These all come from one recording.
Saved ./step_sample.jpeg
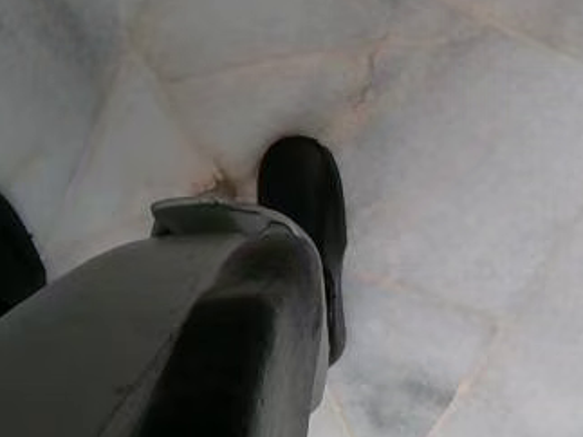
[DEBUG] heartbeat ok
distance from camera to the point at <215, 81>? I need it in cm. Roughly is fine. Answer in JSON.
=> {"estimate_cm": 64}
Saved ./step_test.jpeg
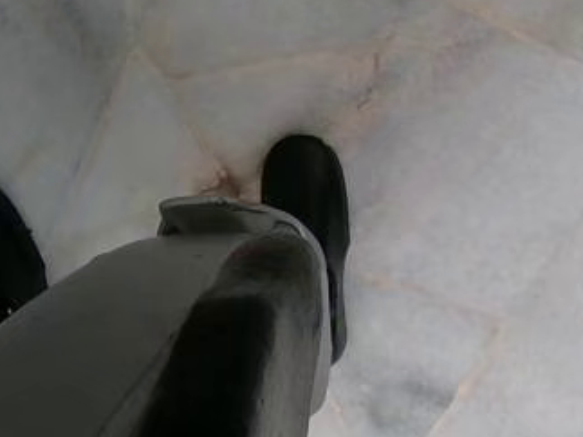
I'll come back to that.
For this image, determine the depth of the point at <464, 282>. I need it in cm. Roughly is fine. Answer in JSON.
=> {"estimate_cm": 63}
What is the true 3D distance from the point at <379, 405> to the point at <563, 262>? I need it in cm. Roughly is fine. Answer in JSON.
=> {"estimate_cm": 21}
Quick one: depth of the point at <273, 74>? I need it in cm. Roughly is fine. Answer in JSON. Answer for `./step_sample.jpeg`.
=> {"estimate_cm": 63}
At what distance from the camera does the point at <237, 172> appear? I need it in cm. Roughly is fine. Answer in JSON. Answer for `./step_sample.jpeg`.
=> {"estimate_cm": 64}
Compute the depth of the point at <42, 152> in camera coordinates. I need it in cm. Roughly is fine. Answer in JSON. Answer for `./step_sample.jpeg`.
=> {"estimate_cm": 67}
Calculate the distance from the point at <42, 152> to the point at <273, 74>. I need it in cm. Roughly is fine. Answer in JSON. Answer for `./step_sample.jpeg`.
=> {"estimate_cm": 21}
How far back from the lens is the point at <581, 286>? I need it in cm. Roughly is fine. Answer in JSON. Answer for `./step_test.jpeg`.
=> {"estimate_cm": 62}
